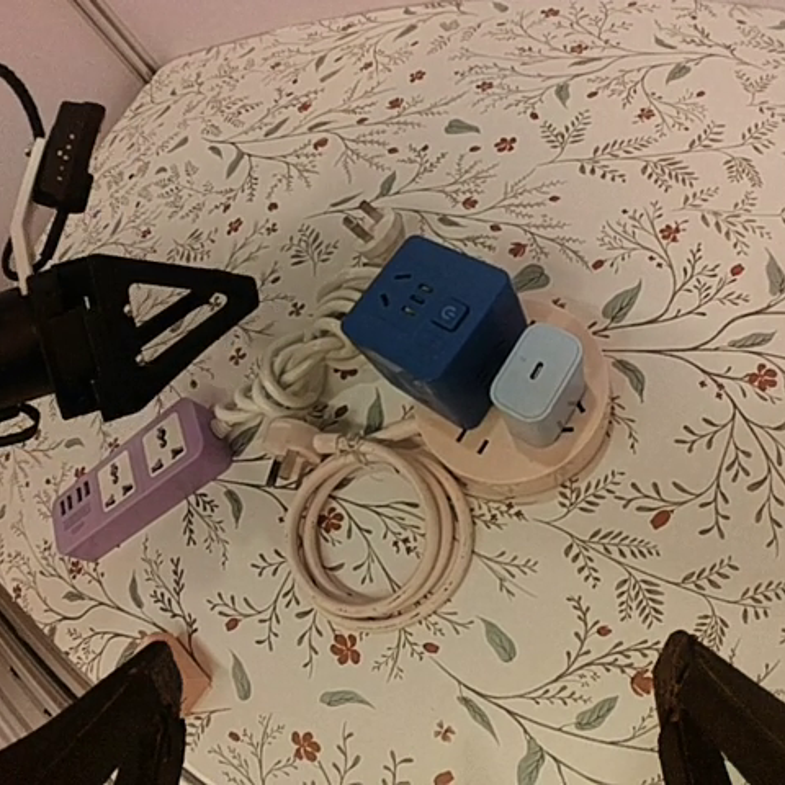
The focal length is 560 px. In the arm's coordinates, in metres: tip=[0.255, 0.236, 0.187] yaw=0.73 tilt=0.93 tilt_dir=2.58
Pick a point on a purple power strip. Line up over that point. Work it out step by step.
Purple power strip: pixel (174, 457)
Spot straight below the gripper: (546, 649)
Error right in the image ~ -0.215 m
Error up in the image ~ 0.116 m
Image right, in the arm's axes = (cos(yaw), sin(yaw)) = (cos(0.73), sin(0.73)) = (0.745, 0.667)
Image up, in the arm's axes = (-sin(yaw), cos(yaw)) = (-0.667, 0.745)
Move = error right * image right + error up * image up = -0.215 * (0.745, 0.667) + 0.116 * (-0.667, 0.745) = (-0.238, -0.057) m
New position = tip + move = (0.255, 0.236) + (-0.238, -0.057) = (0.017, 0.179) m
Distance to move = sqrt((-0.238)**2 + (-0.057)**2) = 0.245 m
Lined up before the move (within 0.02 m)? 0.245 >= 0.02, so no
